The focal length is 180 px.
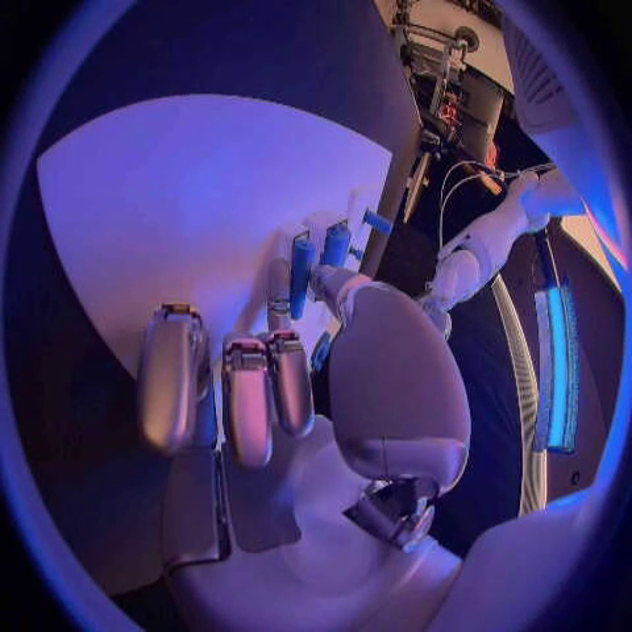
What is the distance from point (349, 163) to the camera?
156 mm

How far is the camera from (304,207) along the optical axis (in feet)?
0.434

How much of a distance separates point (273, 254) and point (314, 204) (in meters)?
0.051

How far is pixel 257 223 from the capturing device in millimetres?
102

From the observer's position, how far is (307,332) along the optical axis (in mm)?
265

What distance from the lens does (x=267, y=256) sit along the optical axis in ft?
0.406

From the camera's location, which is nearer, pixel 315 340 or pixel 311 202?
pixel 311 202

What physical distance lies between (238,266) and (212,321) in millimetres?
33

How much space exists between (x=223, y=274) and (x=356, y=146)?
6.60 inches

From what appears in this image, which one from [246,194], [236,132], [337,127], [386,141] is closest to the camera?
[236,132]

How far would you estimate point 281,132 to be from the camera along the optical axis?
0.267 ft

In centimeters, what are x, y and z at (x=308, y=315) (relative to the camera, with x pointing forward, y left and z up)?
(23.7, 0.4, 0.0)

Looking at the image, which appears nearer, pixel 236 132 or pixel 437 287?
pixel 236 132

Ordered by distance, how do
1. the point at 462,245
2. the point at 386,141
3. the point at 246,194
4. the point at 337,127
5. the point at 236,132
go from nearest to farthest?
the point at 236,132 < the point at 246,194 < the point at 337,127 < the point at 386,141 < the point at 462,245

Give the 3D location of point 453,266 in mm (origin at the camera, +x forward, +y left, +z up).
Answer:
(305, -306, 85)

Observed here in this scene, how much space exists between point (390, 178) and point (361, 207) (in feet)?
0.579

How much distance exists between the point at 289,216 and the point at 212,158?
0.224ft

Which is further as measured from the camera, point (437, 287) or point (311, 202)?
point (437, 287)

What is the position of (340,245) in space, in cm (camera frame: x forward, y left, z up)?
(14.5, -2.4, 4.8)

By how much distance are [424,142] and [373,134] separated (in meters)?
0.556

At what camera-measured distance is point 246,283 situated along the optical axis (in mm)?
117

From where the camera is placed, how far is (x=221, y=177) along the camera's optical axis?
2.70 inches

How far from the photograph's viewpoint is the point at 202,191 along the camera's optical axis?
6.4cm
